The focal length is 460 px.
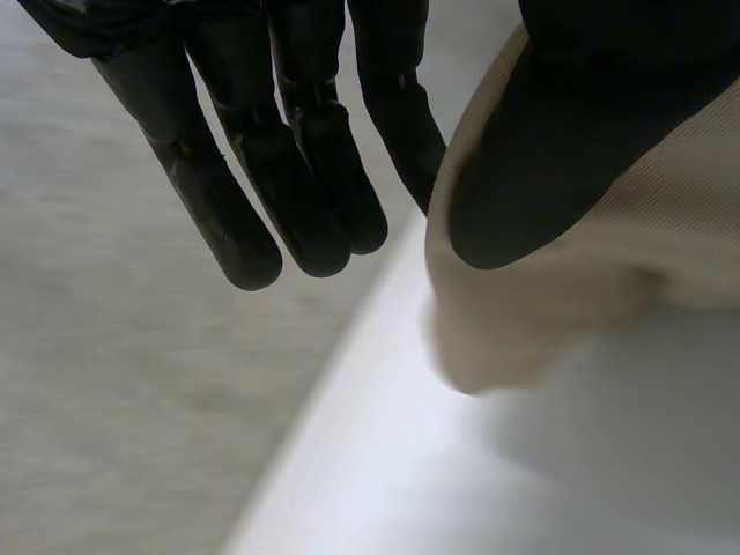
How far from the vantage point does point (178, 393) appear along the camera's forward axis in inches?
20.02

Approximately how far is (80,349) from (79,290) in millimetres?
65

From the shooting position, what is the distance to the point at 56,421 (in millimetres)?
442

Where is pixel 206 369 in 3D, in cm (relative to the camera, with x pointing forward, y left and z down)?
(53.2, 19.4, 10.4)

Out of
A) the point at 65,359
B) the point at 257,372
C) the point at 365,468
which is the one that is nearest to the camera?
the point at 365,468

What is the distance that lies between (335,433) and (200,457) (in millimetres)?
163

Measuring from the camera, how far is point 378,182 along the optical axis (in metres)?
0.782

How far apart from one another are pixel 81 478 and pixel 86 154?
1.203 feet

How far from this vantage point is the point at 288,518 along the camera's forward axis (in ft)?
1.372

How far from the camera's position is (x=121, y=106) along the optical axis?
58.6 centimetres

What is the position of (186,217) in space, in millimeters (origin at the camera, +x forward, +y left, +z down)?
(582, 237, -82)

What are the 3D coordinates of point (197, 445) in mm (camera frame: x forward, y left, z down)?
(500, 193, 182)

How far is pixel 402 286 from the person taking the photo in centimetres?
58.8

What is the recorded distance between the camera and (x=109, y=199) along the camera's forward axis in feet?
1.771

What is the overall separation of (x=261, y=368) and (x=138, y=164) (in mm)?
302

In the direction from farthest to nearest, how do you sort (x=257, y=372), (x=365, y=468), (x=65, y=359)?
(x=257, y=372) → (x=65, y=359) → (x=365, y=468)

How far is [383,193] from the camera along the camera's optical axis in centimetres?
77.8

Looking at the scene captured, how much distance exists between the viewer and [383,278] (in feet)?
2.264

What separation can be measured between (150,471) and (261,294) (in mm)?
239

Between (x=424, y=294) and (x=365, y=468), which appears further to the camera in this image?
(x=424, y=294)

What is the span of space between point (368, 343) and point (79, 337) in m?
0.316
